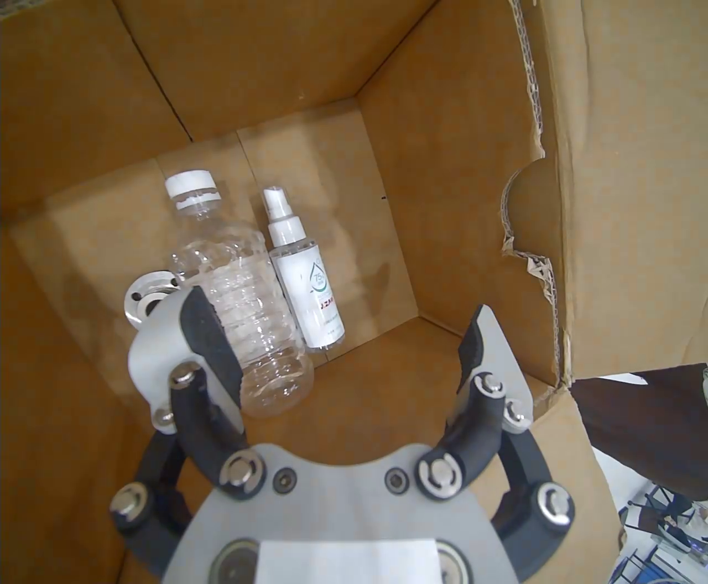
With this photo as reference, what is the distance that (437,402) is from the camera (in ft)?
0.63

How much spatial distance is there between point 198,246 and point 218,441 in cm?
14.0

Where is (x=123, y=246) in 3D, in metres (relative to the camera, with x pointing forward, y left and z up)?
(0.190, 0.165, 0.036)

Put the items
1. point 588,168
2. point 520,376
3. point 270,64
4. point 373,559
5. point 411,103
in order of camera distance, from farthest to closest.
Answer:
point 411,103
point 270,64
point 588,168
point 520,376
point 373,559

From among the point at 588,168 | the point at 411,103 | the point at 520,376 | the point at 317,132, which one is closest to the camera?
the point at 520,376

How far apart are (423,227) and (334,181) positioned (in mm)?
89

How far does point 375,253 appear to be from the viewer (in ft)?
0.86

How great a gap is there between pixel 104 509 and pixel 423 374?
234 mm

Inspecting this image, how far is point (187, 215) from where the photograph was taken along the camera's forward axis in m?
0.17

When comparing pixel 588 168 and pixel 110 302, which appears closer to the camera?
pixel 588 168

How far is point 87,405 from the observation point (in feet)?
0.56

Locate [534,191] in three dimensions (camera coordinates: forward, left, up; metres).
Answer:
(0.132, -0.098, 0.053)

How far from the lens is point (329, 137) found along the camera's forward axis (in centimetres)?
22.7

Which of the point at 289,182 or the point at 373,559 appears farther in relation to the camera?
the point at 289,182

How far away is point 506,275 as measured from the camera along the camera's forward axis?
0.17 meters

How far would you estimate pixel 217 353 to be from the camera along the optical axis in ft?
0.33

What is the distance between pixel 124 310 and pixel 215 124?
155 mm

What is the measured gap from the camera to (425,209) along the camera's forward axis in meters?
0.21

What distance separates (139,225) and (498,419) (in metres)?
0.25

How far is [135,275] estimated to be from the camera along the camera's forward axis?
194mm

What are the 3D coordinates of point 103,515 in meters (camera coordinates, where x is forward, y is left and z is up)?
(0.141, 0.144, -0.132)

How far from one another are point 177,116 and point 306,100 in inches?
3.76

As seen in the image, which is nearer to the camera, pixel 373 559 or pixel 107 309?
pixel 373 559
